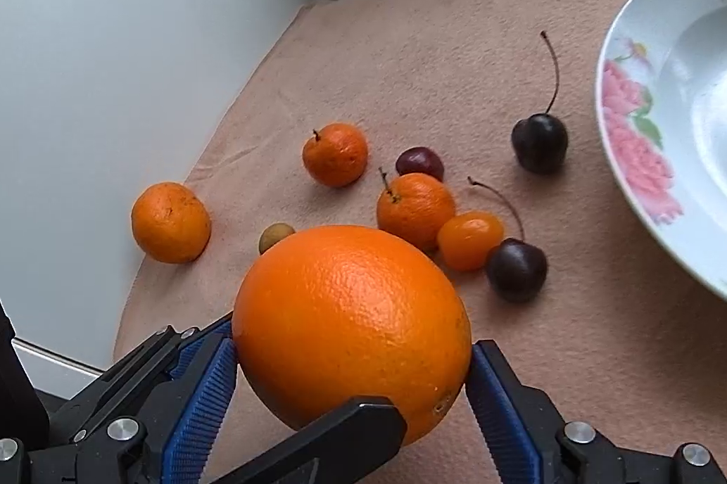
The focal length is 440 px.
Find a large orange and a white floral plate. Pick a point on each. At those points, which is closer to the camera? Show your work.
Large orange: pixel (344, 311), depth ≈ 9.6 cm
White floral plate: pixel (712, 169), depth ≈ 12.0 cm
Comparison: 9.6 < 12.0
Closer to the camera: large orange
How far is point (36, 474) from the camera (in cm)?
6.1
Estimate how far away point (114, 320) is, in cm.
40.4
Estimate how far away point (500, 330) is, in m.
0.160
